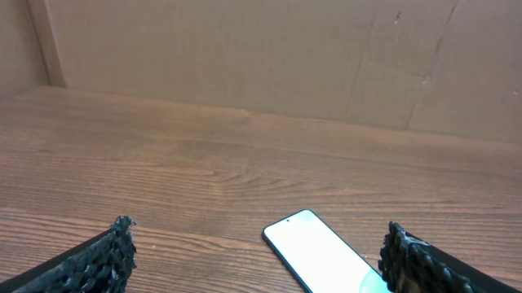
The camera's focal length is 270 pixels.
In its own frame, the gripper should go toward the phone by 0.070 m right and 0.159 m down.
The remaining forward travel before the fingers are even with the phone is 0.117 m.
